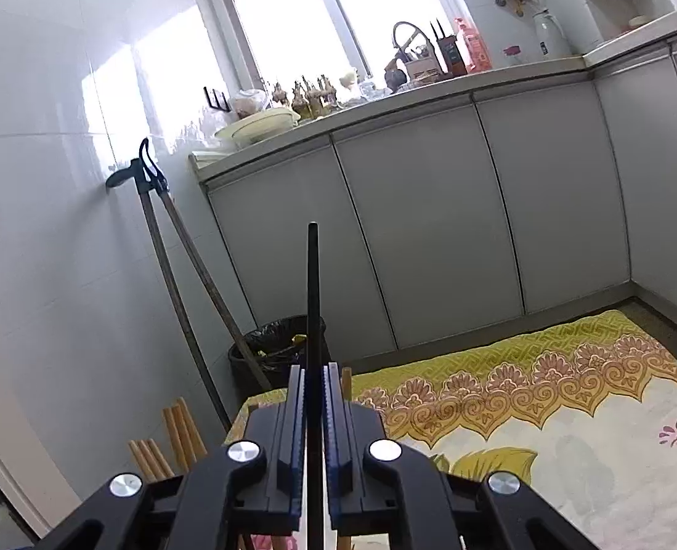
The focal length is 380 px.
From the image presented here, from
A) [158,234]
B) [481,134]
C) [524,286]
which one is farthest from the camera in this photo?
[524,286]

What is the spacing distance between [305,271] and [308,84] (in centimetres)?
91.5

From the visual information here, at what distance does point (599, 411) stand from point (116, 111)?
1.023 meters

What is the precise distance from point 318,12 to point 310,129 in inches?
39.22

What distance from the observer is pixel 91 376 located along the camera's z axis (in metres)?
0.504

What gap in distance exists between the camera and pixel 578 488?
9.48 inches

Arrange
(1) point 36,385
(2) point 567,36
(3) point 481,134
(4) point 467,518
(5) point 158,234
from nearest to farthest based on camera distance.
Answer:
1. (4) point 467,518
2. (1) point 36,385
3. (5) point 158,234
4. (3) point 481,134
5. (2) point 567,36

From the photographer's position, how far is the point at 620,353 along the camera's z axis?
368 mm

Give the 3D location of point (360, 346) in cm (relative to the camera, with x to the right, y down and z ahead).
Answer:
(6.7, 21.1, 111.3)

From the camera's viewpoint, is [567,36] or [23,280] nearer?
[23,280]

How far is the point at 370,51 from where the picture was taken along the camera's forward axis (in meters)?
1.483

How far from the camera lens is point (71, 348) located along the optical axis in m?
0.481

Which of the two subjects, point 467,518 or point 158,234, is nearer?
point 467,518

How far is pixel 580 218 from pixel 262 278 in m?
0.949

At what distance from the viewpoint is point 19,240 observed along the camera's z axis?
1.379 ft

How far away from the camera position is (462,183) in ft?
3.103

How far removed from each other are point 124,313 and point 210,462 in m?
0.664

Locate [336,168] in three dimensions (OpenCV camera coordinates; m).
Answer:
(-0.005, -0.282, 0.982)

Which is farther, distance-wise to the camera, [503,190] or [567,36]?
[567,36]

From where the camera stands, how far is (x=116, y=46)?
0.735 metres

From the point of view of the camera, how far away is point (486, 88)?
866 millimetres

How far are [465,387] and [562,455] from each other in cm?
17.3

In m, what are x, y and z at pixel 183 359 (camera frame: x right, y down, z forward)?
(-0.332, 0.182, 0.758)
